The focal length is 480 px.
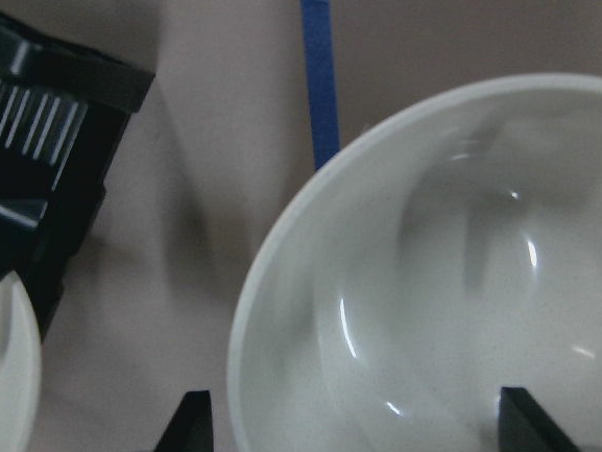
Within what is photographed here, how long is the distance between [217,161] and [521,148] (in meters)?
0.10

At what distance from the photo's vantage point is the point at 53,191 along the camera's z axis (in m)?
0.14

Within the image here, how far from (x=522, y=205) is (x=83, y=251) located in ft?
0.55

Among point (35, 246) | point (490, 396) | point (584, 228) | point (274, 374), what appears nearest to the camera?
point (35, 246)

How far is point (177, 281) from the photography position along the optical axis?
7.43 inches

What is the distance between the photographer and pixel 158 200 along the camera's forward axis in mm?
181

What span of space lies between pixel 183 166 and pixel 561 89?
124 mm

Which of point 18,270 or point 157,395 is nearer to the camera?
point 18,270

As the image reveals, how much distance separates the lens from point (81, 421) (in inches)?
7.96

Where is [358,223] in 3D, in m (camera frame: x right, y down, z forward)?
(0.021, -0.001, 0.176)

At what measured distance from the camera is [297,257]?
0.510ft

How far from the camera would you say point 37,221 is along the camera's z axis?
12.5 cm

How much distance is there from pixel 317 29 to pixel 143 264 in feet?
0.35

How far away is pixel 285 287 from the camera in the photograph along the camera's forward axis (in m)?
0.16

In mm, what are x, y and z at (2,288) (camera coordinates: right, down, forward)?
(-80, 17, 131)

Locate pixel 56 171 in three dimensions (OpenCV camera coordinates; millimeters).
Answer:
(-68, -15, 136)

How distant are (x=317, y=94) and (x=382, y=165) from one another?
41 mm

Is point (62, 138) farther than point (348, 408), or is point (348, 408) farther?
point (348, 408)

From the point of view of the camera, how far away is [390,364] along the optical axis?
0.19 meters

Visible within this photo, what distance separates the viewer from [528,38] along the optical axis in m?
0.17

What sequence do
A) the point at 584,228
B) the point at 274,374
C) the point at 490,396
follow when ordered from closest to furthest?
the point at 274,374 → the point at 584,228 → the point at 490,396

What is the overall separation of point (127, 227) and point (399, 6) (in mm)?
126
